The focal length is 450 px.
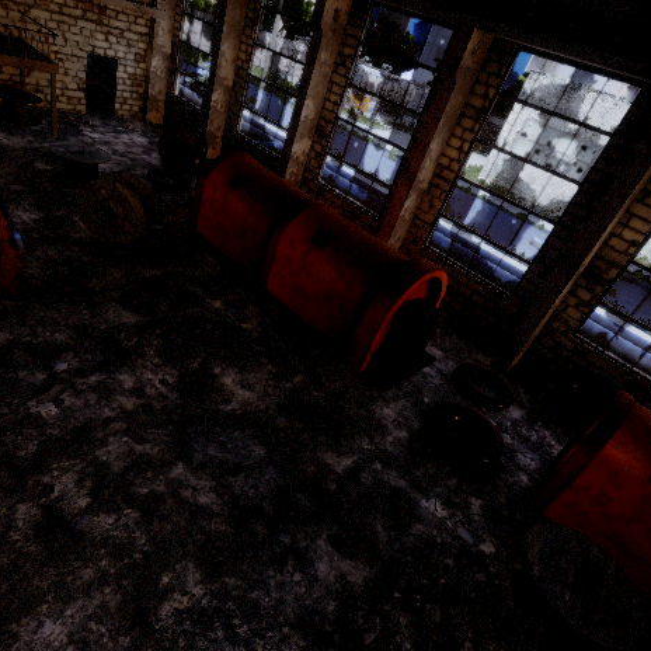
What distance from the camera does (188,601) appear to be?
496 centimetres

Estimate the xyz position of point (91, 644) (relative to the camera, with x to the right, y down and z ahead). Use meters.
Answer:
(-2.32, 3.15, 4.36)

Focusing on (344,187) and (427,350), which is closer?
(427,350)

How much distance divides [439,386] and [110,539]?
7058 millimetres

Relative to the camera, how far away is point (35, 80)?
16.0m

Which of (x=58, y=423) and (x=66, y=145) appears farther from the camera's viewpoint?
(x=66, y=145)

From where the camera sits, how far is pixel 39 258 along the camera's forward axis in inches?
358

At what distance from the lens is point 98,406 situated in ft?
21.7

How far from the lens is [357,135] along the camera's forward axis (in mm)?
34952

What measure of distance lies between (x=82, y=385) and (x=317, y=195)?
1041 cm

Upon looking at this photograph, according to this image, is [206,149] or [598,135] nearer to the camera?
[206,149]

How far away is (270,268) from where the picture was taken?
10.5m

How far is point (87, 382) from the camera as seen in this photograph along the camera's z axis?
271 inches

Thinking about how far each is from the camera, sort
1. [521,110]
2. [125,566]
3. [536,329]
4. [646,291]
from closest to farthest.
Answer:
[125,566] < [536,329] < [646,291] < [521,110]

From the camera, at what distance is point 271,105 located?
114ft

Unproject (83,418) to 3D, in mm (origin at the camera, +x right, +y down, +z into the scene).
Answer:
(-3504, 1335, 6360)

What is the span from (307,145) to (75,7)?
9932mm

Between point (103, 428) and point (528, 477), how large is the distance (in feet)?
24.3

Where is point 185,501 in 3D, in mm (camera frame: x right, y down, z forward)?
(-1851, 2307, 5850)

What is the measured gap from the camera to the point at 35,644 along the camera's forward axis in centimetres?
424

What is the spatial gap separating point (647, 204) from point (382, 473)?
7.83 metres

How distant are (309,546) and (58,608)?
2.91 m

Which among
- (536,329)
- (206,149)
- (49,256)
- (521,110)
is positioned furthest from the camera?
(521,110)
